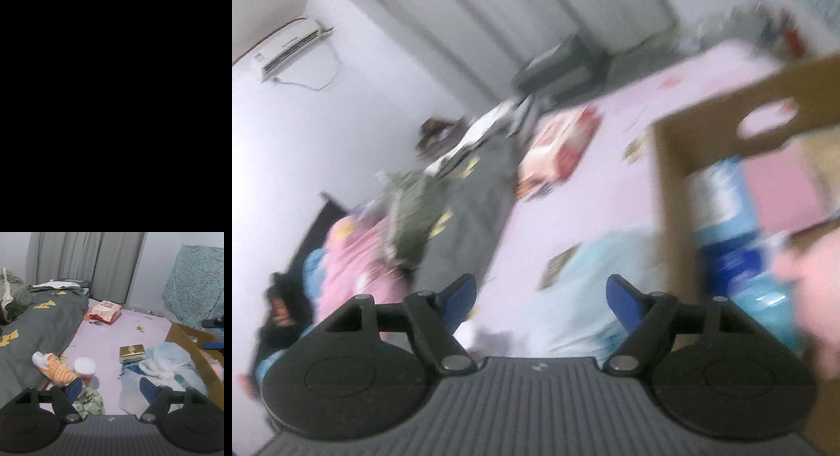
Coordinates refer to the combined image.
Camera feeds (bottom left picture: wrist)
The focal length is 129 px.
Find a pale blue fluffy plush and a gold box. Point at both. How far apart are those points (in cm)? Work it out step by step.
Pale blue fluffy plush: pixel (165, 363), depth ≈ 27.2 cm
Gold box: pixel (131, 352), depth ≈ 37.4 cm
Offset in the image plane ≈ 6.5 cm
Depth offset = 37.4 − 27.2 = 10.2 cm
Total distance = √(offset in the image plane² + depth offset²) = √(6.5² + 10.2²) = 12.1 cm
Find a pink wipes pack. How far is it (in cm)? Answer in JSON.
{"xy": [105, 311], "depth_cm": 56.7}
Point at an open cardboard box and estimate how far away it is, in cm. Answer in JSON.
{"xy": [201, 363], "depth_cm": 29.4}
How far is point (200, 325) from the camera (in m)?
1.173
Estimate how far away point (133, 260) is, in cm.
195.4
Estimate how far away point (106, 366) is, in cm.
36.0
